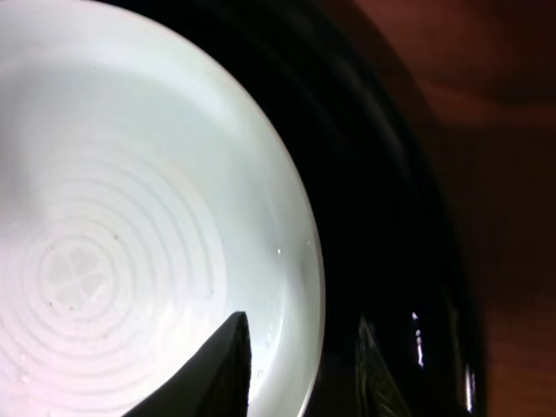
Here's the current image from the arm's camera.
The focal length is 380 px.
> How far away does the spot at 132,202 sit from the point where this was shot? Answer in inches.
4.9 inches.
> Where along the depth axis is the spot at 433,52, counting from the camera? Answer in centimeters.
12.5 centimeters.
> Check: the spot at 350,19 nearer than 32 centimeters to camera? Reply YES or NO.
YES.
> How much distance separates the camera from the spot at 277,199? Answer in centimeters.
11.4 centimeters.
